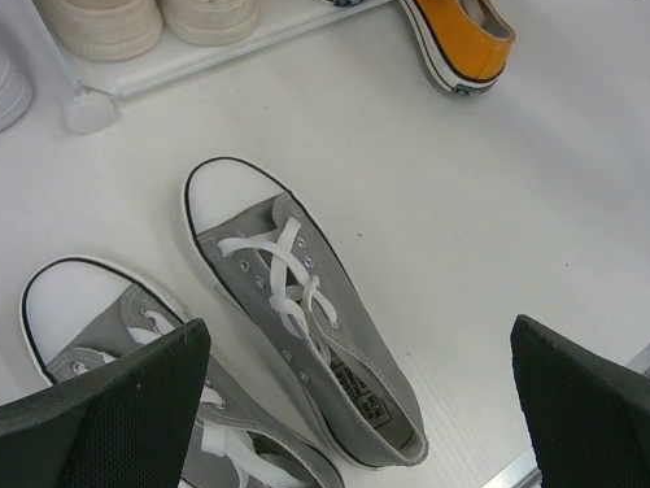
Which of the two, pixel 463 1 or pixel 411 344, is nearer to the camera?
pixel 411 344

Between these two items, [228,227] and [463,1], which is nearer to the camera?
[228,227]

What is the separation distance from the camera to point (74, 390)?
9.5 cm

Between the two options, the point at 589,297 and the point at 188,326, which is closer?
the point at 188,326

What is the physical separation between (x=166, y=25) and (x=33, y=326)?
0.872 ft

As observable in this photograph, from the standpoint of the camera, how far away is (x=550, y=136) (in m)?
0.462

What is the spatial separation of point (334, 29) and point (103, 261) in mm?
290

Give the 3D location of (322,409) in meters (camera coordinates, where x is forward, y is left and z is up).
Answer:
(0.317, 0.001, -0.104)

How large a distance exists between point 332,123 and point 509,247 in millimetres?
183

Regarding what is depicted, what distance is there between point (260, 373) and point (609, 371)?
0.292 metres

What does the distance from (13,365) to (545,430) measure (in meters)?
0.350

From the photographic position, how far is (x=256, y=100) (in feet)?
1.450

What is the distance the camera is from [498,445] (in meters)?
0.356

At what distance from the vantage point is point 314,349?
0.296 meters

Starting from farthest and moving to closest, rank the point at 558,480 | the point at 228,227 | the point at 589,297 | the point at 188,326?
the point at 589,297, the point at 228,227, the point at 188,326, the point at 558,480

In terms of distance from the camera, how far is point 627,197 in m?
0.447

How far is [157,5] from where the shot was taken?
1.404 feet

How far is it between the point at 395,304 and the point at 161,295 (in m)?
0.170

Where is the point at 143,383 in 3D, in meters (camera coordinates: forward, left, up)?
(0.107, 0.038, -0.029)

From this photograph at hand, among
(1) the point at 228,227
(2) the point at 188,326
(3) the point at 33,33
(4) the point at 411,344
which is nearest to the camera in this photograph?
(2) the point at 188,326

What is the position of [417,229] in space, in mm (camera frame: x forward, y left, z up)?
(413, -76, 12)

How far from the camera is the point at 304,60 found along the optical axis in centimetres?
46.3

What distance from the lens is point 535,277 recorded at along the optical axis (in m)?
0.408
